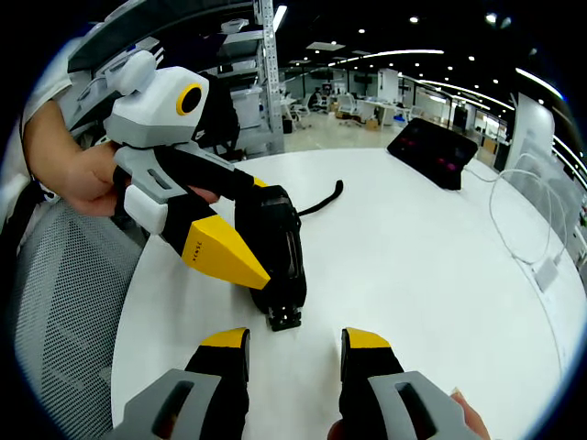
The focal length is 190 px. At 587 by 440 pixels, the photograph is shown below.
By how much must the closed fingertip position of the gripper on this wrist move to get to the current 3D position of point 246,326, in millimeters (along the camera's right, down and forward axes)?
(-48, 20, 25)

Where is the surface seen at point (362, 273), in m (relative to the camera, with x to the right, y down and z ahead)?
(0.067, 0.042, 0.186)

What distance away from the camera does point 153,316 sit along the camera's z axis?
0.151 meters

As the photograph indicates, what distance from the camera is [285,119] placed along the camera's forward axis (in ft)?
11.711

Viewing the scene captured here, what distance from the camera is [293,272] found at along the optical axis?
138 millimetres

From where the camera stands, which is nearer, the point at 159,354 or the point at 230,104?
the point at 159,354

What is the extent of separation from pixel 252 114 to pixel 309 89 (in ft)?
15.246

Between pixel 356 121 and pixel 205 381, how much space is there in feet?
15.517

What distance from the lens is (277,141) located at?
2.934ft

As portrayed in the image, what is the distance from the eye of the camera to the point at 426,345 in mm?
120

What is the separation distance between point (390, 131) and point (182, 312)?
14.399 ft

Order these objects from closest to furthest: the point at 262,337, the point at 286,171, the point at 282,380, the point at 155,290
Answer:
the point at 282,380
the point at 262,337
the point at 155,290
the point at 286,171

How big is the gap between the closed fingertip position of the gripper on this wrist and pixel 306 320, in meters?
0.032

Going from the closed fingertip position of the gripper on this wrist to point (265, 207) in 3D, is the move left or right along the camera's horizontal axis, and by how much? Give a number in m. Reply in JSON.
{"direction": "left", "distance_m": 0.025}

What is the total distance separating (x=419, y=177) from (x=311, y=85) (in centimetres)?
547.2

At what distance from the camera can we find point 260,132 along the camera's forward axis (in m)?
0.917

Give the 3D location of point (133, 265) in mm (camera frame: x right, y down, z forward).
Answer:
(-241, 48, 209)

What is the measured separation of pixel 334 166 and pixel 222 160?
0.878 feet

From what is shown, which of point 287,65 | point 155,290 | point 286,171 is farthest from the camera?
point 287,65

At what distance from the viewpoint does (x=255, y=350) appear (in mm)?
134

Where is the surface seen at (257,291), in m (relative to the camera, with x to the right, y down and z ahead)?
(-0.032, 0.048, 0.149)

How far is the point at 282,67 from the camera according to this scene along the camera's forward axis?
3.842 m

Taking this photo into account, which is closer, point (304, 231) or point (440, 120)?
point (304, 231)

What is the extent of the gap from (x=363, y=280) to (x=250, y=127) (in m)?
1.116

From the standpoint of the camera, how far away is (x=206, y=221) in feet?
0.301

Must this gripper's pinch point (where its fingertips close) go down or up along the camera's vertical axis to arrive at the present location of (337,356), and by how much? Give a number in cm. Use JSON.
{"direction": "down", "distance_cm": 3.5}

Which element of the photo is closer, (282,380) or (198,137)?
(282,380)
